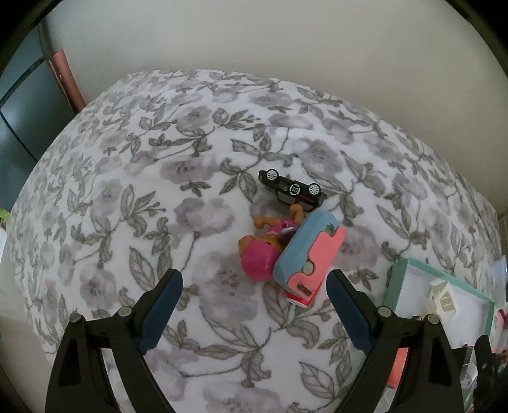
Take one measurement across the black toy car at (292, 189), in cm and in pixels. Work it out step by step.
Physical size ~ 6.9 cm
Edges: (258, 176), (322, 201)
Size in the image = sqrt((322 - 258)**2 + (201 - 176)**2) = 69 px
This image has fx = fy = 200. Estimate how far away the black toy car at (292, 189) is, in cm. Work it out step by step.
Depth = focal length * physical size / size in the image = 200 * 6.9 / 69 = 20.0 cm
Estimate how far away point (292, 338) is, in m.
0.15
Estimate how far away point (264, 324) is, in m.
0.16
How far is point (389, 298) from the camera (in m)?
0.15
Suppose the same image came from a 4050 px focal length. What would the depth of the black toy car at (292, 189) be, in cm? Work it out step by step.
Depth = focal length * physical size / size in the image = 4050 * 6.9 / 69 = 405.0 cm
